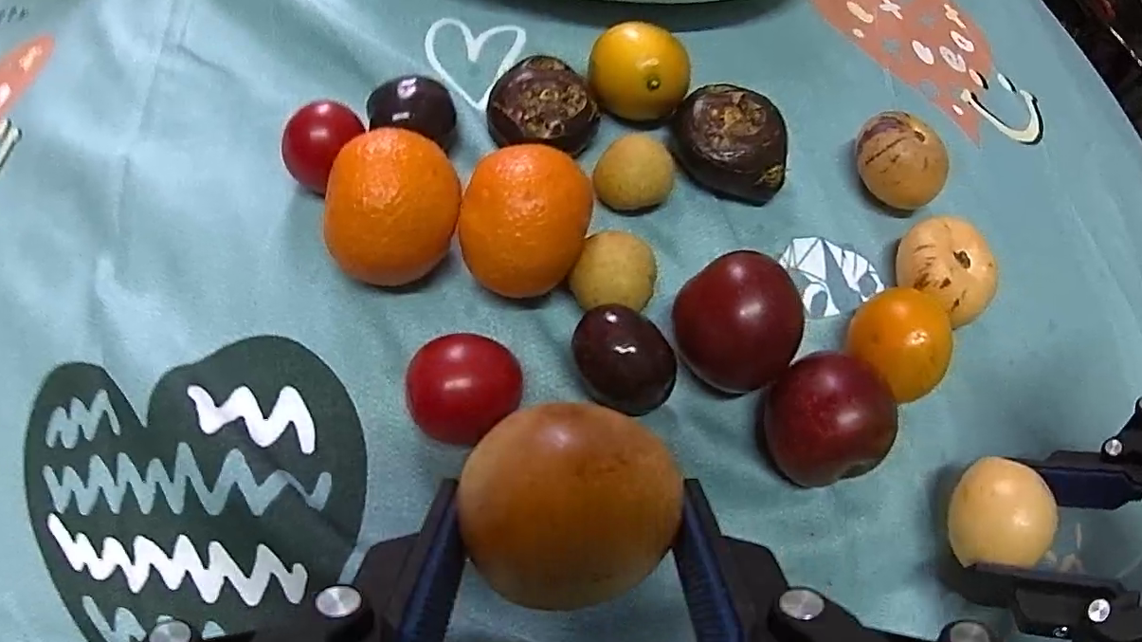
<question>To keep the part of the cloth at <123, 236> in view, which half of the photo should you cover, the left or right?</question>
<answer>right</answer>
<question>Could the gripper sweep through the whole right half of the photo and hit the part of the cloth at <123, 236>?</question>
<answer>no</answer>
